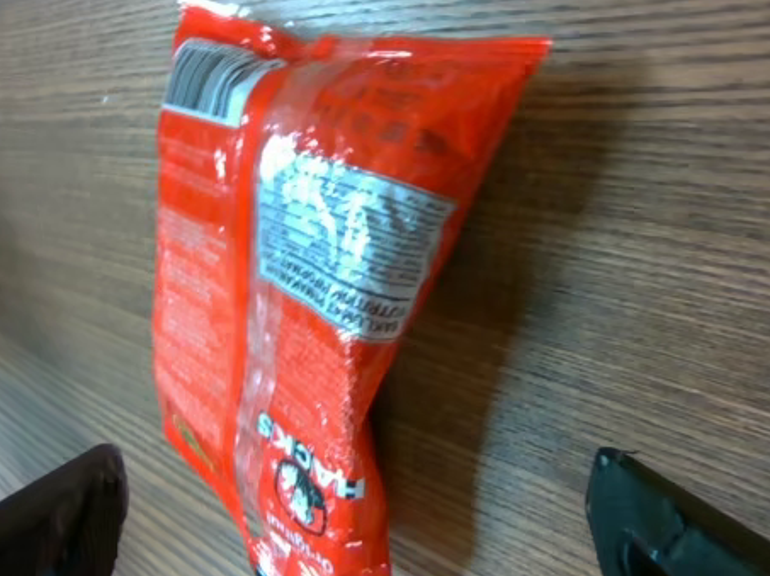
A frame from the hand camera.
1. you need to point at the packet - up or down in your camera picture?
Looks like up.
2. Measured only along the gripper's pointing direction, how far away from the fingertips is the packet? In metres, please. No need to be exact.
That'd be 0.03 meters.
